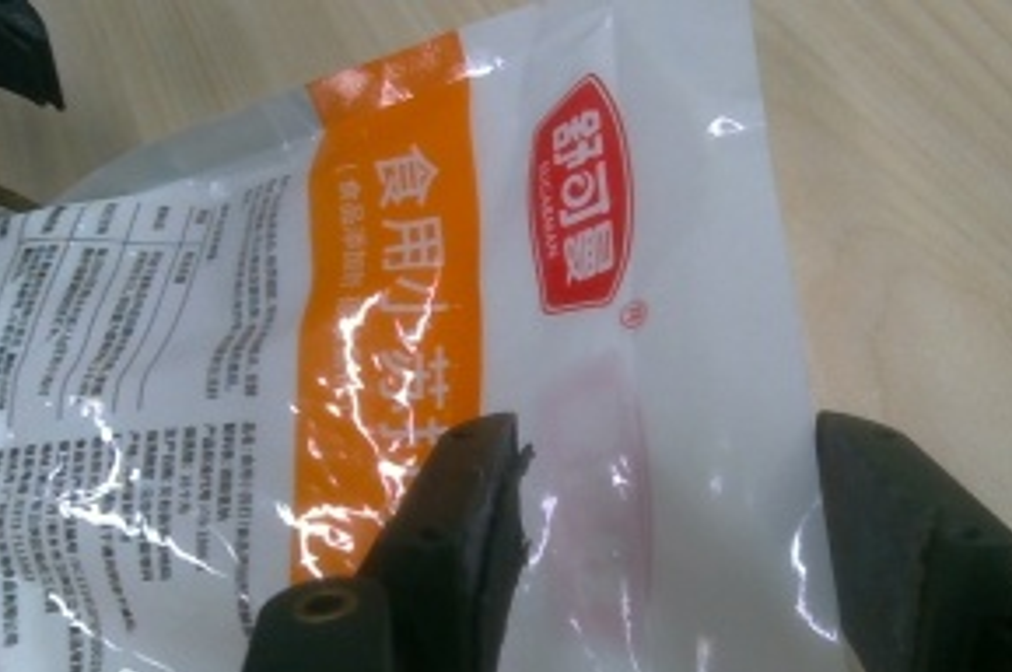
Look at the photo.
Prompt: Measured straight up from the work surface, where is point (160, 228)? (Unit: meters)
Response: 0.017

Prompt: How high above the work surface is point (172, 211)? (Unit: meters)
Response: 0.016

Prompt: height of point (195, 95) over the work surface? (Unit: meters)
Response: 0.000

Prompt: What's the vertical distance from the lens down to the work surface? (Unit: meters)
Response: 0.139

